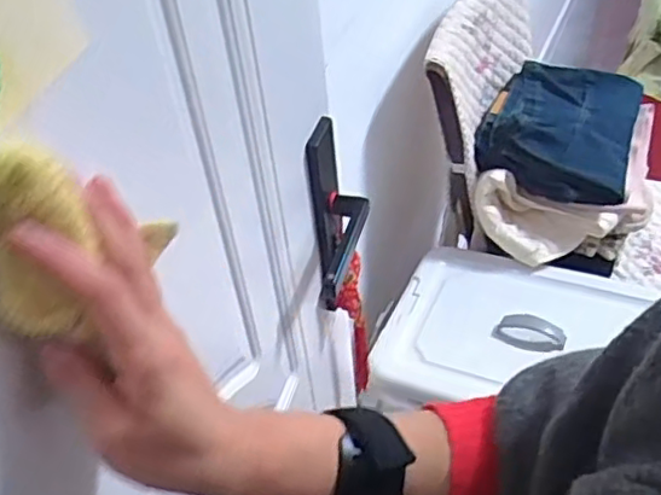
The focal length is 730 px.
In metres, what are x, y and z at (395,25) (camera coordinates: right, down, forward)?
(0.142, -0.482, 1.580)

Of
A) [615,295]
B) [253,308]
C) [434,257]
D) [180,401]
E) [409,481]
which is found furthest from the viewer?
[434,257]

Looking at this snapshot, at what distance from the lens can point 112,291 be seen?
1.008 ft

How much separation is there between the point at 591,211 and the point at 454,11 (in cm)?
40.5

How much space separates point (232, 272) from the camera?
1.759 feet

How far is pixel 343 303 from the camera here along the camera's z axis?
2.570ft

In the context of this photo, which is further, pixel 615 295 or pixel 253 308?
pixel 615 295

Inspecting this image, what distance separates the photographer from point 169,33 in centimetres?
39.2

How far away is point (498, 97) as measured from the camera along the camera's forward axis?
4.496ft

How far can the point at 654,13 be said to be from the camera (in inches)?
70.05

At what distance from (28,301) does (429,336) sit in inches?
35.76

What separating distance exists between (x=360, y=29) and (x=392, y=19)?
0.072 metres

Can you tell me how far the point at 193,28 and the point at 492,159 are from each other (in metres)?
0.882

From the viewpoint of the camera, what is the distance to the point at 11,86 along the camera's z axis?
0.933ft

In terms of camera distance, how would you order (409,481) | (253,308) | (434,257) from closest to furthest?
(409,481)
(253,308)
(434,257)

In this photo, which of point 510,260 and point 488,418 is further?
point 510,260

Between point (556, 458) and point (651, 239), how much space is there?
1176 millimetres

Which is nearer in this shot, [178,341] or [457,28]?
[178,341]

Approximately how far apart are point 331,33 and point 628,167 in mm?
675

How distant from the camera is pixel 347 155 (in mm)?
1858

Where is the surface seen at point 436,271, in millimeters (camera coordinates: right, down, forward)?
(184, 41, 1254)

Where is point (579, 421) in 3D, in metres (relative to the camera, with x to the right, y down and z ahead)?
(0.113, 0.079, 0.327)

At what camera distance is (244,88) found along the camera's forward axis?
0.497 meters
